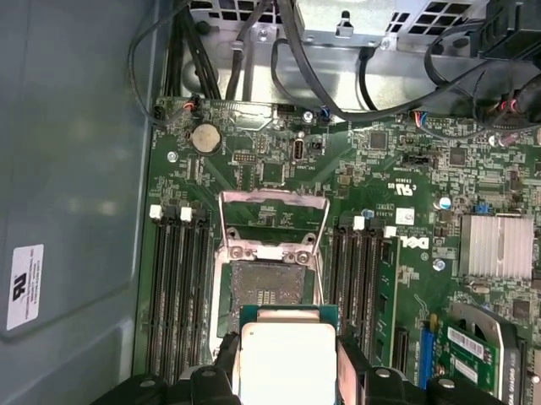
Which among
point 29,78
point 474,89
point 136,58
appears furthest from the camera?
point 474,89

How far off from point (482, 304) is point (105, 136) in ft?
0.882

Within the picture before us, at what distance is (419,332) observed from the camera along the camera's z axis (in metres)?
0.237

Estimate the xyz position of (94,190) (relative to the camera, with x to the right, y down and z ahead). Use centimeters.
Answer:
(-9.0, -0.9, 17.1)

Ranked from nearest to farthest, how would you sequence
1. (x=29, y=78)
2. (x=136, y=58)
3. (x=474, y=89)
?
(x=29, y=78)
(x=136, y=58)
(x=474, y=89)

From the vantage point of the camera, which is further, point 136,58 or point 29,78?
point 136,58

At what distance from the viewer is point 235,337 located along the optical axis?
0.144 meters

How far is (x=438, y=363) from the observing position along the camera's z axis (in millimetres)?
217

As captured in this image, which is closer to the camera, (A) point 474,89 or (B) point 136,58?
(B) point 136,58

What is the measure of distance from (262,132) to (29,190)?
15.3 centimetres

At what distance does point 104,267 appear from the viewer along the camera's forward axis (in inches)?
7.44

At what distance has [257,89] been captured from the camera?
0.256m

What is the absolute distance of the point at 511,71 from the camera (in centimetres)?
23.1

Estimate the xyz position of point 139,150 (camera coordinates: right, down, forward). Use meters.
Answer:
(-0.088, -0.038, 0.225)

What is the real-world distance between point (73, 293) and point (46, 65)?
101mm

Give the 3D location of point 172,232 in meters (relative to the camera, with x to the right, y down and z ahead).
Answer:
(-0.068, 0.018, 0.233)

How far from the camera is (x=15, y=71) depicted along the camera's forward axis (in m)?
0.108

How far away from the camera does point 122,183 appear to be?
0.669 feet

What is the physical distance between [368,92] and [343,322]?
172 millimetres

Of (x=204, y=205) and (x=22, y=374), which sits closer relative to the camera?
(x=22, y=374)

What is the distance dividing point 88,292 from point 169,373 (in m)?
0.097

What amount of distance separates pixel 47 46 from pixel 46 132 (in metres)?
0.031

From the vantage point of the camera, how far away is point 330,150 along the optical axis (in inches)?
9.48
